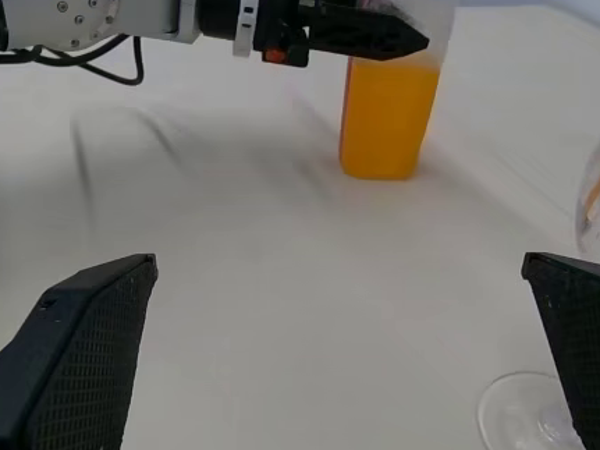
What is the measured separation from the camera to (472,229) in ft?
1.181

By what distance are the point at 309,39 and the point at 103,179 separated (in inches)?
6.56

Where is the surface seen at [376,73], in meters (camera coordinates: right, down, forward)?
(0.048, -0.096, 0.345)

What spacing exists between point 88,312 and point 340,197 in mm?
312

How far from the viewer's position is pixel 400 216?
1.198 feet

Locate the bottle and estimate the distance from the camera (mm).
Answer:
(396, 64), 342 mm

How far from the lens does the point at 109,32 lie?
0.316 m

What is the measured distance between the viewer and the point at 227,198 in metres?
0.364

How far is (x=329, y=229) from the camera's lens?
0.347 m

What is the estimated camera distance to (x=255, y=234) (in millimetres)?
336

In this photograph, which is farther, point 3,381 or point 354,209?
point 354,209

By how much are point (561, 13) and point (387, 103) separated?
62.5cm

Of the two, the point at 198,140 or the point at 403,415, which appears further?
the point at 198,140

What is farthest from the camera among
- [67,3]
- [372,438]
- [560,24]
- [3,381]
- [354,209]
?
[560,24]

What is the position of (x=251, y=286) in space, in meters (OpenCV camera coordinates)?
(-0.027, 0.033, 0.299)

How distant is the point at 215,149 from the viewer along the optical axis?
1.358 feet

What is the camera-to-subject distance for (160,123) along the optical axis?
1.440 feet

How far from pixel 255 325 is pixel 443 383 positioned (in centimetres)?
9.4
